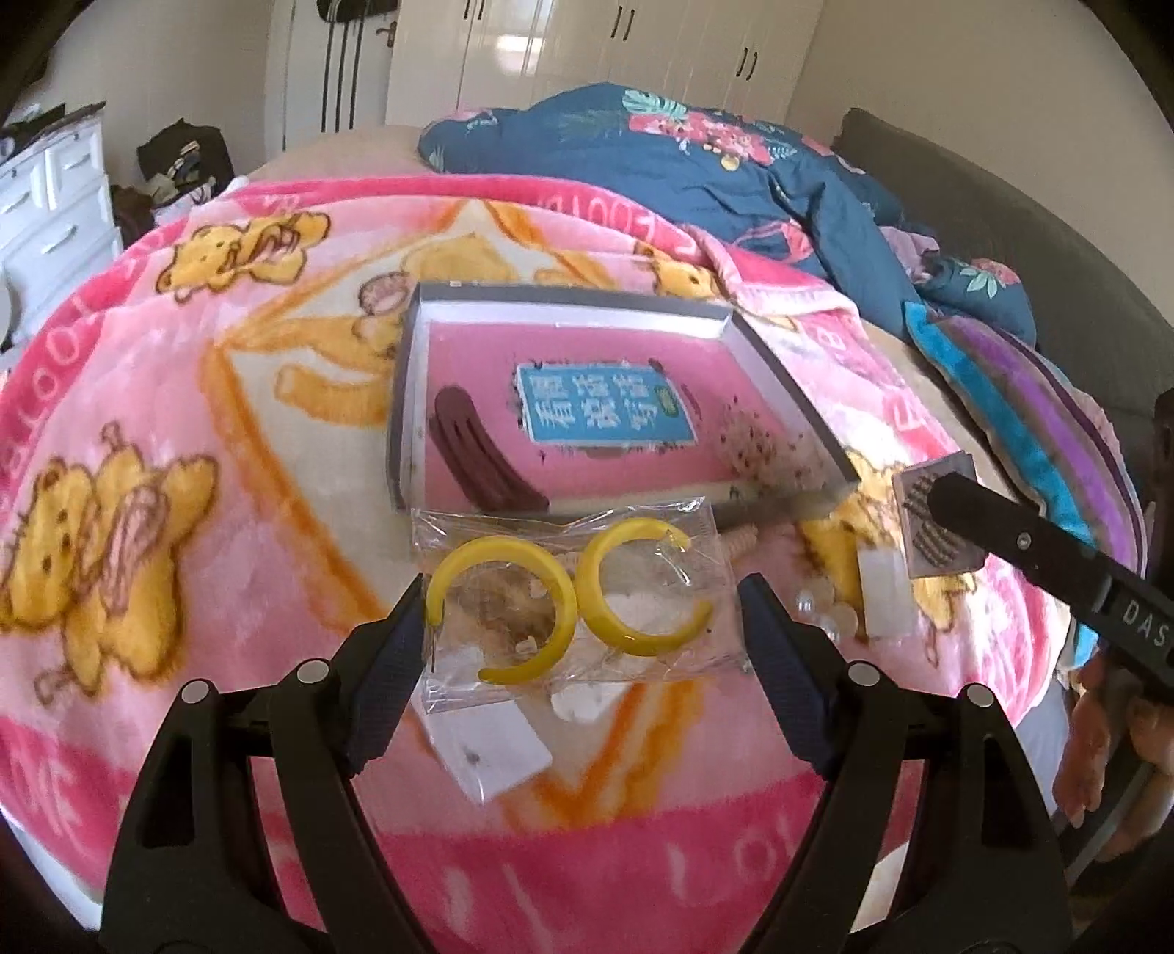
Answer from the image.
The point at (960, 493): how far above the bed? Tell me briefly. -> Its height is 14.4 cm.
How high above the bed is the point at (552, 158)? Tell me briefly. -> It's 8.9 cm up.
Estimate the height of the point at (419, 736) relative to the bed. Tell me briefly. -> It's 0.0 cm up.
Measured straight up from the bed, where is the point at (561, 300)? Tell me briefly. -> Its height is 2.1 cm.
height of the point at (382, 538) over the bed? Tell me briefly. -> It's 0.0 cm up.
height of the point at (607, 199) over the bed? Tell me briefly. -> Its height is 6.2 cm.
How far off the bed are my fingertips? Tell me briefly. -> I'd estimate 8.7 cm.
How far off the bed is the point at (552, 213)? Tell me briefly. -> Its height is 3.6 cm.
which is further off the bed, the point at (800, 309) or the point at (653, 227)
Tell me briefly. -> The point at (653, 227) is higher.
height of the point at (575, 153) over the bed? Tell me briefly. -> Its height is 10.2 cm.
